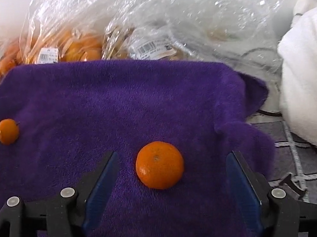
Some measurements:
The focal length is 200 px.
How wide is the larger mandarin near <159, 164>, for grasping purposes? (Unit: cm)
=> 3.9 cm
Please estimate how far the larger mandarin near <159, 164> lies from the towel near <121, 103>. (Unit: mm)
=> 105 mm
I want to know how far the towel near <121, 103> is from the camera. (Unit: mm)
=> 227 mm
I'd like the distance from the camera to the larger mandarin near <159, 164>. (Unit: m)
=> 0.148 m
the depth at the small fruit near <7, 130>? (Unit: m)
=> 0.176 m
